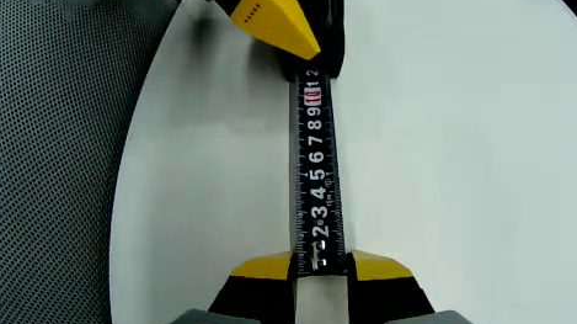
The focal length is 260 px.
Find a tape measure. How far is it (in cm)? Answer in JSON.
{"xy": [319, 228], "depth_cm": 11.9}
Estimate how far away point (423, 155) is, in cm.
14.9
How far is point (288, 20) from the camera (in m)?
0.120
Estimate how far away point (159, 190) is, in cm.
14.6
